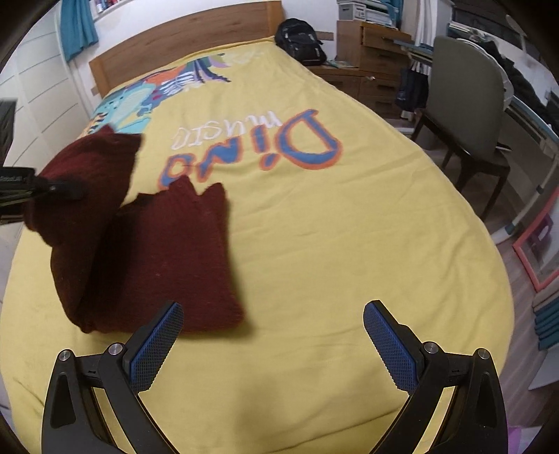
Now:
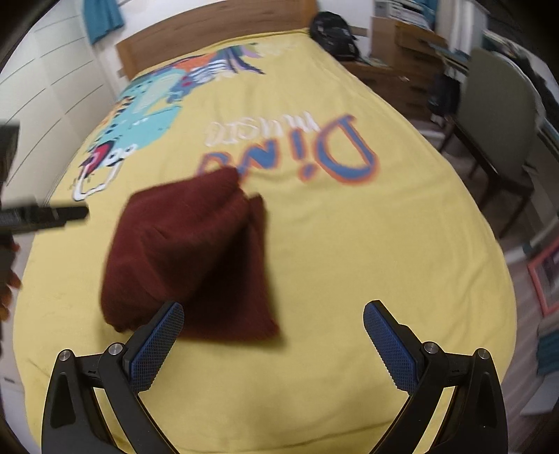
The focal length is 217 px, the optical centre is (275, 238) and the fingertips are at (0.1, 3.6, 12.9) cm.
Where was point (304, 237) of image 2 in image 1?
[268, 222]
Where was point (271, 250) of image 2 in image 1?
[234, 238]
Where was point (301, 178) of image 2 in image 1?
[263, 168]
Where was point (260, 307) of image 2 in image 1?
[225, 296]
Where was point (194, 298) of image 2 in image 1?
[157, 292]
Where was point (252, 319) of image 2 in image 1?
[217, 310]
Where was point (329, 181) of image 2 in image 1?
[292, 168]
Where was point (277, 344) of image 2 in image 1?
[245, 335]
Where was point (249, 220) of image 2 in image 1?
[210, 211]
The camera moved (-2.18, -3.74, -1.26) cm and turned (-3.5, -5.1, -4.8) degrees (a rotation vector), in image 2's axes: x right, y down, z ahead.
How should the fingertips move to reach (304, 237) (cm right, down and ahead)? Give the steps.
Same point in image 1: (268, 222)
Lens distortion: small
Corrected for the turn = (268, 222) rotated by (3.5, 5.1, 4.8) degrees = (289, 209)
Parallax in y = 209 - 237 = -28 px
Pixels from centre = 209 - 238 = -29 px
Depth = (focal length * move down - pixels from centre * move ahead) / parallax = (217 * (-3.74) - (-29) * (-1.26)) / (-28) = (-811.58 - 36.54) / (-28) = -848.12 / (-28) = 30.3 cm
Right of the camera = (x - centre x) * depth / focal length = (304 - 275) * 30.3 / 217 = 4.0 cm
Down from the camera = (y - centre y) * depth / focal length = (237 - 238) * 30.3 / 217 = -0.1 cm
Offset = (right, down, depth) - fingertips = (4.0, -0.1, 30.3) - (0.1, 3.6, 12.9) = (3.9, -3.7, 17.4) cm
If I closed now, would that point be between the fingertips? no
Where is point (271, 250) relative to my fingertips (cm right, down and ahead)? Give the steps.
Same point in image 1: (234, 238)
Lens distortion: small
Corrected for the turn = (234, 238) rotated by (3.5, 5.1, 4.8) degrees = (254, 222)
Parallax in y = 222 - 250 = -28 px
Pixels from centre = 222 - 238 = -16 px
Depth = (focal length * move down - pixels from centre * move ahead) / parallax = (217 * (-3.74) - (-16) * (-1.26)) / (-28) = (-811.58 - 20.16) / (-28) = -831.74 / (-28) = 29.7 cm
Right of the camera = (x - centre x) * depth / focal length = (271 - 275) * 29.7 / 217 = -0.5 cm
Down from the camera = (y - centre y) * depth / focal length = (250 - 238) * 29.7 / 217 = 1.6 cm
Offset = (right, down, depth) - fingertips = (-0.5, 1.6, 29.7) - (0.1, 3.6, 12.9) = (-0.6, -2.0, 16.8) cm
If I closed now, would that point be between the fingertips? no
